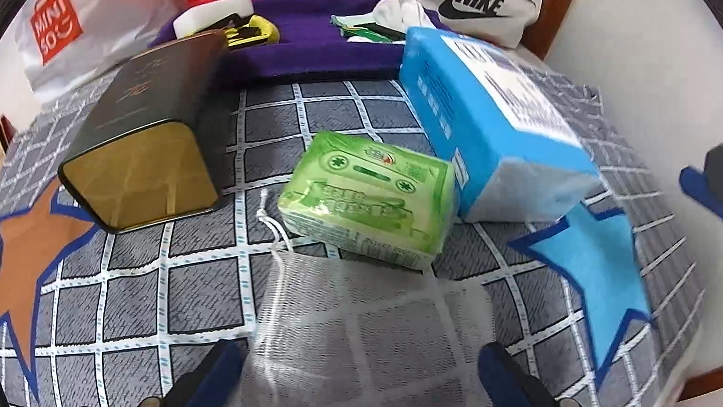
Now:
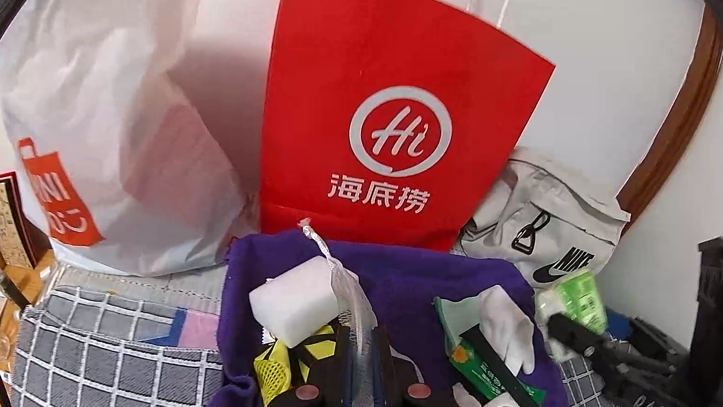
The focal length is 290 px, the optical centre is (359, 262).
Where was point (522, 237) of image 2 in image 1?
out of view
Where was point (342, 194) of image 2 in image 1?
out of view
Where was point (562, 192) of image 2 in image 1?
out of view
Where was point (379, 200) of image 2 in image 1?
out of view
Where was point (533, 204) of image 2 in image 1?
out of view
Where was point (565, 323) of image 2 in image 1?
moved
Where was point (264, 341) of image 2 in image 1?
hidden
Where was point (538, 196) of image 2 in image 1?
out of view
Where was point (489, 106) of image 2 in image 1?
out of view
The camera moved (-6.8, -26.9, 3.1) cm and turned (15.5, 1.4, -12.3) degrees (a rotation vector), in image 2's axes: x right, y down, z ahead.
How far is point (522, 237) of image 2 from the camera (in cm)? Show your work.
In image 1: out of view, so can't triangulate
Estimated depth: about 32.6 cm
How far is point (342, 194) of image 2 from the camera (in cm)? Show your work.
In image 1: out of view, so can't triangulate
Estimated depth: about 26.4 cm
